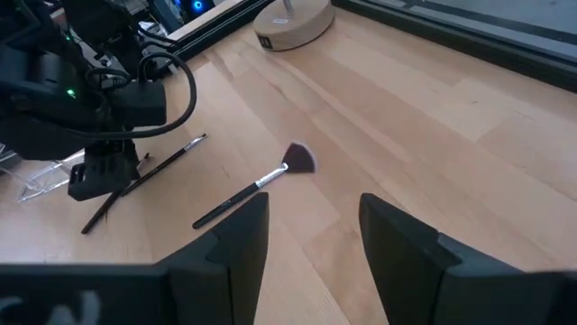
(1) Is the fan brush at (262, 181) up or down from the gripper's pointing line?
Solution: down
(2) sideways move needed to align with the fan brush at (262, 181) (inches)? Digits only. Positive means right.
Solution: -1.5
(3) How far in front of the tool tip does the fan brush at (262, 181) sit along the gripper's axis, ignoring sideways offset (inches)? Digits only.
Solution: 8.0
